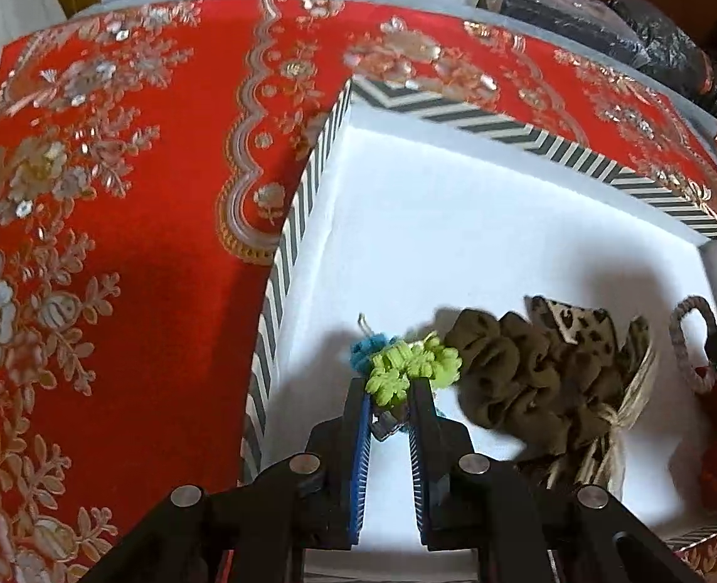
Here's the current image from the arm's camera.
- distance camera pixel <610, 140>
I need it in cm. Format: JSON
- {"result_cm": 28.0}
- Camera-to-pixel <127, 99> range? I need it in cm. Format: JSON
- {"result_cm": 20.7}
- How far do you reckon pixel <270, 399> is from pixel <381, 498>? I need it in cm. Format: JSON
- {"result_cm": 5.5}
- What distance separates pixel <610, 140> from pixel <556, 431>? I need it in cm. Format: JSON
- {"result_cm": 29.0}
- How far back from the lens is pixel <93, 306>? I need it in cm. Format: JSON
- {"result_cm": 14.5}
- Which is at less depth: pixel <556, 431> or pixel <689, 219>? Format: JSON
- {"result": "pixel <556, 431>"}
- Can you estimate how far pixel <93, 306> is from pixel <689, 219>? I need it in cm. Format: JSON
- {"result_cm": 38.5}
